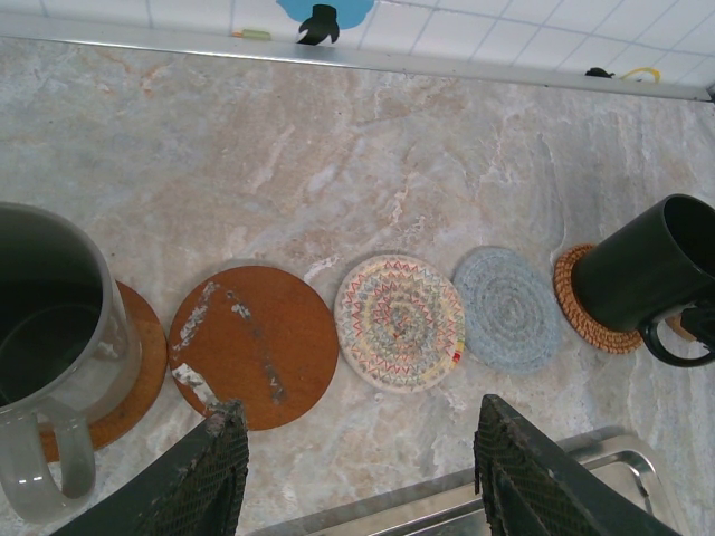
less depth (the woven coaster seen at (572,304) vs the spot at (449,93)) = the woven coaster seen at (572,304)
distant one of the spot at (397,201), the spot at (222,201) = the spot at (397,201)
depth reading for the spot at (133,109) = 33.4cm
less depth (the spot at (682,41) vs the spot at (671,463)) = the spot at (671,463)
real distance the spot at (449,93) to the woven coaster seen at (572,304) = 24.2cm
